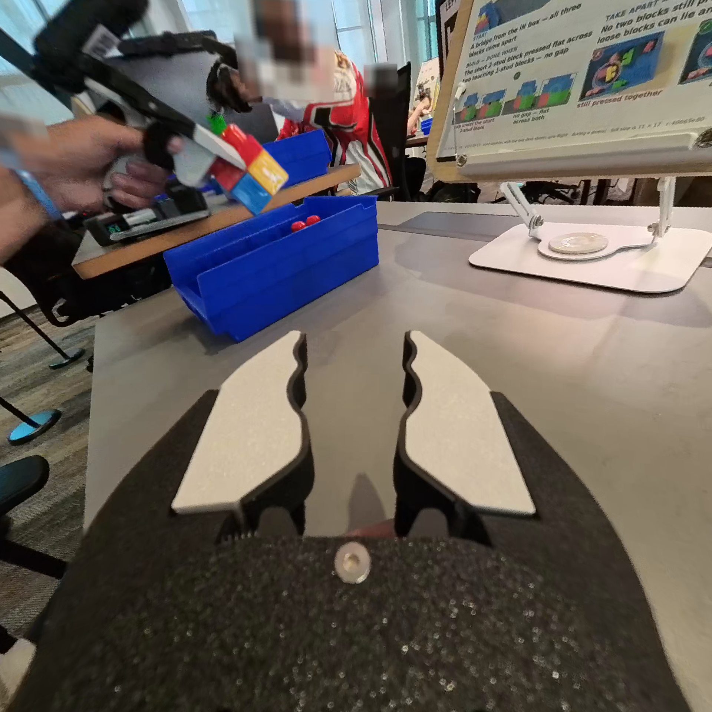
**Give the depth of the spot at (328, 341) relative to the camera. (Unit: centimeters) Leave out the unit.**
35.6

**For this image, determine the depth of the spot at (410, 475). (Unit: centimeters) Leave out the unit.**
7.0

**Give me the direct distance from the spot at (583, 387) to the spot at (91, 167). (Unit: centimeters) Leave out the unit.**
48.7

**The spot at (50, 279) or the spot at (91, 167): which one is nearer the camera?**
spot at (91, 167)

